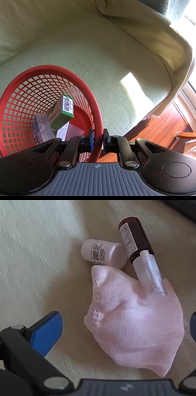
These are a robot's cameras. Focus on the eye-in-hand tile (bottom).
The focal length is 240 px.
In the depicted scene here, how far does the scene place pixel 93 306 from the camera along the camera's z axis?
206 millimetres

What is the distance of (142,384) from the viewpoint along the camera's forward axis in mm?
66

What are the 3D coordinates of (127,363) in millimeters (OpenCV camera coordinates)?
(25, 59, 207)

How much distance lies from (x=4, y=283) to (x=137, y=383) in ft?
0.726

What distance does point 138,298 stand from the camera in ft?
0.645

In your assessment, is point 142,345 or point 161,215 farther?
point 161,215

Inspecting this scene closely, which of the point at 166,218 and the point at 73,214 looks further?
the point at 73,214

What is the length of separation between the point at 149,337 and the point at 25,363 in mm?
137

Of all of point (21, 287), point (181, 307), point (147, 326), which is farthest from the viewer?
point (21, 287)

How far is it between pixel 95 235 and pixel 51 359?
0.139 metres

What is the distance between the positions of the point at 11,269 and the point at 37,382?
0.210m

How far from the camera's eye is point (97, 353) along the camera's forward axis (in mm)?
227

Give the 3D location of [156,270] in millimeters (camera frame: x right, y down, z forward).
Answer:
(50, -23, 198)

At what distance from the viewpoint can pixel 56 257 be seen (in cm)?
25.4

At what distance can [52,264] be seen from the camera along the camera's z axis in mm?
252

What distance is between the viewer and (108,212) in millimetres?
255

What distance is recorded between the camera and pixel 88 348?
22.9cm

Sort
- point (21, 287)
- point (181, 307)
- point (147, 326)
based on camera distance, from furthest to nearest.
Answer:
point (21, 287)
point (181, 307)
point (147, 326)

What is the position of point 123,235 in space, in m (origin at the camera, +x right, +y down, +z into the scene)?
(0.025, -0.060, 0.224)

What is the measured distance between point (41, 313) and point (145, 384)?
0.189m

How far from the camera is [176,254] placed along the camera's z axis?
226 millimetres

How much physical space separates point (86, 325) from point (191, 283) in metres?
0.108

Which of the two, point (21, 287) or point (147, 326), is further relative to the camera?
point (21, 287)
